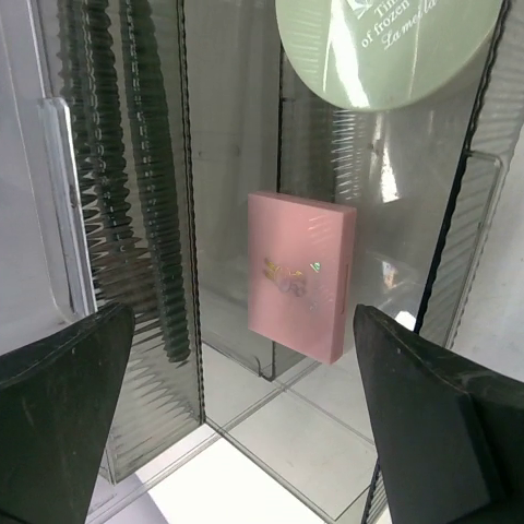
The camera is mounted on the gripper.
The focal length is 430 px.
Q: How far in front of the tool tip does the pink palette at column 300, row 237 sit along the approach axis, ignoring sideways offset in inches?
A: 1.8 inches.
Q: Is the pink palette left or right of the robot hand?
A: Right.
